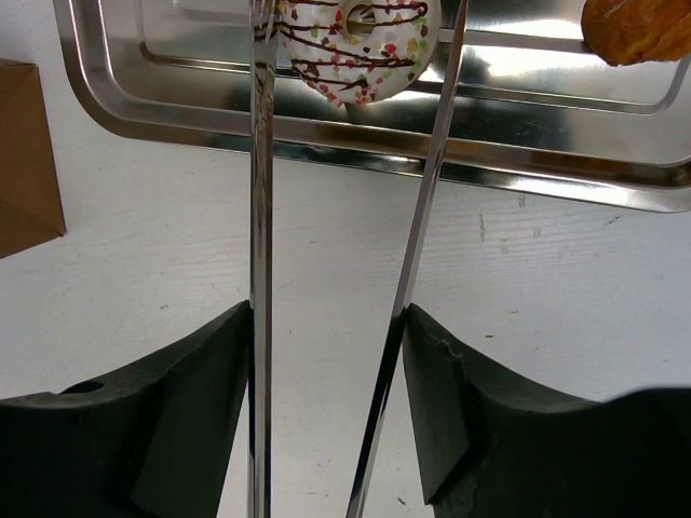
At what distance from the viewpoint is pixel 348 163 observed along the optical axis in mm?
225

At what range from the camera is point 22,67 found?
243mm

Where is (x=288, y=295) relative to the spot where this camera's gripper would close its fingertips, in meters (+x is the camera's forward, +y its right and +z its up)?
(0.127, -0.031, -0.003)

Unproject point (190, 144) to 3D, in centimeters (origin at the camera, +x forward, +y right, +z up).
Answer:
(24.1, -8.9, 7.0)

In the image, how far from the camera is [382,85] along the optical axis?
0.605ft

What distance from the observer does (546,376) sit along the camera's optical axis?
257 millimetres

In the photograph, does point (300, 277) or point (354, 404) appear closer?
point (300, 277)

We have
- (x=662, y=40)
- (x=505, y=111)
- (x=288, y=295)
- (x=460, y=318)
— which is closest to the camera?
(x=662, y=40)

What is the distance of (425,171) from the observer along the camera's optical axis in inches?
8.73

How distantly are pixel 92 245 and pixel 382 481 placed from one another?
0.28 m

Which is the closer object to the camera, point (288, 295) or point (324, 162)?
point (324, 162)

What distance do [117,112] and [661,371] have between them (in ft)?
1.14

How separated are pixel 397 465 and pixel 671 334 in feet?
0.66

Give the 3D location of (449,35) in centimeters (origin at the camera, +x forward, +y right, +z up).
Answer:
(19.5, 4.8, 10.7)

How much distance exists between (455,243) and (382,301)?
0.06 metres

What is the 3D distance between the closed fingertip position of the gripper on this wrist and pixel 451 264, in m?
0.12

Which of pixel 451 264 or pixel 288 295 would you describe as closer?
pixel 451 264

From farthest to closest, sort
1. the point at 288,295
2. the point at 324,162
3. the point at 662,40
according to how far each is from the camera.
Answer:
the point at 288,295 → the point at 324,162 → the point at 662,40

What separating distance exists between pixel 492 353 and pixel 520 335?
0.068ft

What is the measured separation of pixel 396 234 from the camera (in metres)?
0.24

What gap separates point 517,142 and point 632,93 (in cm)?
5.1

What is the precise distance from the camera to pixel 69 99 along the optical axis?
25.4 cm

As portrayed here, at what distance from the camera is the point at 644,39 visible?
166 millimetres

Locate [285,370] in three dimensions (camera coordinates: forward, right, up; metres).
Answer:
(0.304, -0.043, -0.076)

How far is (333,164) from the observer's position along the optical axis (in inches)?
8.96

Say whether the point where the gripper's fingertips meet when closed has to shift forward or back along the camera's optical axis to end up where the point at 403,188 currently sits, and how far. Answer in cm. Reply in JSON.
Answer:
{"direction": "forward", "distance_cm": 8.1}

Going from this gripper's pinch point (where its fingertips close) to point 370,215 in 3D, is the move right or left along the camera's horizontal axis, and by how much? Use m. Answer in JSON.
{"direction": "right", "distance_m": 0.021}
